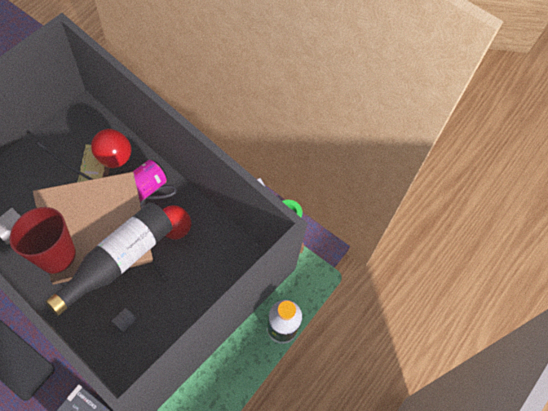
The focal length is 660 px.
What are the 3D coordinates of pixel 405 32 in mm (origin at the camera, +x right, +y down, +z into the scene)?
(221, -292, 1119)

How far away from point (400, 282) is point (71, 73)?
112.2cm

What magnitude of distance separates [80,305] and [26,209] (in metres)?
0.23

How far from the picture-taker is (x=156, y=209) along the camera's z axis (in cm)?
108.1

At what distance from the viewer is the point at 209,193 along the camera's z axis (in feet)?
4.11

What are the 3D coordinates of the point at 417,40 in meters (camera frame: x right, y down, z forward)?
(0.240, -0.277, 1.116)

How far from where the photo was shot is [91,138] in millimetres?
1330

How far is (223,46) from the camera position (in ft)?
5.05

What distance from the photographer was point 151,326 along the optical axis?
1.18 m

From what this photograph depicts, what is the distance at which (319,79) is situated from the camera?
138.6 centimetres

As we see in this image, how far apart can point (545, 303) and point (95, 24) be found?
1718 millimetres

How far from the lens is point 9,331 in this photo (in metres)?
1.15

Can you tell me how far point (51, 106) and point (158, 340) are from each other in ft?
1.74

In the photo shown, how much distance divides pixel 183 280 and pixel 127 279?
10.4 cm

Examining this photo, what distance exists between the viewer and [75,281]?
101.1cm

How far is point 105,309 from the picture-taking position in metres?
1.18

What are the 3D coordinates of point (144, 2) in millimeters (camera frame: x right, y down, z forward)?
(-320, -502, 1622)

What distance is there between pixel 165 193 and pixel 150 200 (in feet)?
0.10
